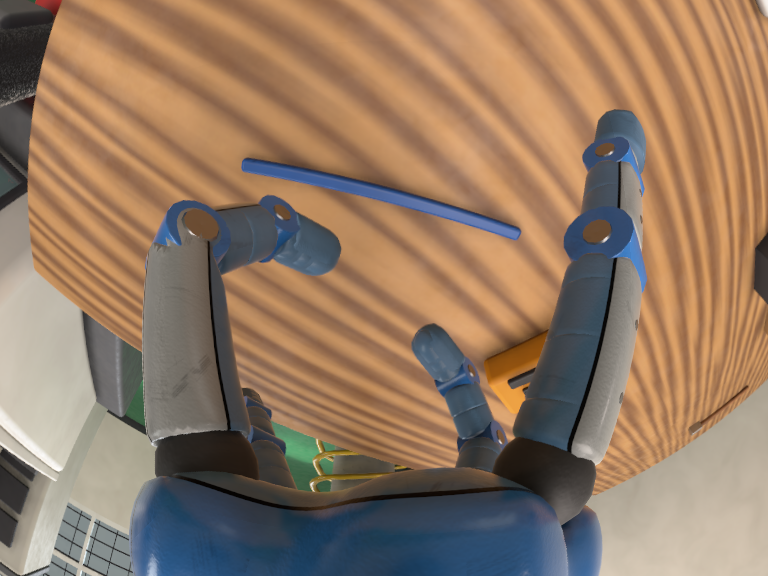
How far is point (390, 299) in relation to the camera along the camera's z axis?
0.335m

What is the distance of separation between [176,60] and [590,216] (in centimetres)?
31.1

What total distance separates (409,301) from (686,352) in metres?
0.595

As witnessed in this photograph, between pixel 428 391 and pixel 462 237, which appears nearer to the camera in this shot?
pixel 462 237

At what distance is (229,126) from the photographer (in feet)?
0.728

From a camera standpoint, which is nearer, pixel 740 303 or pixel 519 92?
pixel 519 92

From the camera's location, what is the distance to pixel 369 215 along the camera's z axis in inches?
10.86

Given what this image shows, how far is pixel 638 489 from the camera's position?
5.152 ft

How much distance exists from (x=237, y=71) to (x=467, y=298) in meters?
0.312

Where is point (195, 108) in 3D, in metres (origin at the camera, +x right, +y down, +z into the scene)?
(-0.164, -0.156, 0.208)

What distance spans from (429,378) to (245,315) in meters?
0.257

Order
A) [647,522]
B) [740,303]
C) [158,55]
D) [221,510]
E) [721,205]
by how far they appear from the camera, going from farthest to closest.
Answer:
[647,522] > [740,303] > [721,205] > [158,55] > [221,510]

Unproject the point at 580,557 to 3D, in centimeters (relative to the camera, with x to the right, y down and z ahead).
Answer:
(3.4, 4.7, 3.3)

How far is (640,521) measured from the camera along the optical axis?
1.380 m

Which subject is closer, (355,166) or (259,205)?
(259,205)

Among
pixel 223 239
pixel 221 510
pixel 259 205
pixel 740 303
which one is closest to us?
pixel 221 510

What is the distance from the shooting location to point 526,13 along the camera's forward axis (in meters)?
0.160

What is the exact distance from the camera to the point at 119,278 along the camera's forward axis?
12.70 inches

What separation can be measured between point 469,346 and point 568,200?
211 mm

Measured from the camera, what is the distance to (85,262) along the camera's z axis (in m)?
0.306

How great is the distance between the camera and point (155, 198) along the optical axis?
258 millimetres

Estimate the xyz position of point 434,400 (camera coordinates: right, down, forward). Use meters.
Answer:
(0.077, 0.172, 0.457)

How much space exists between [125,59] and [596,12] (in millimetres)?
418
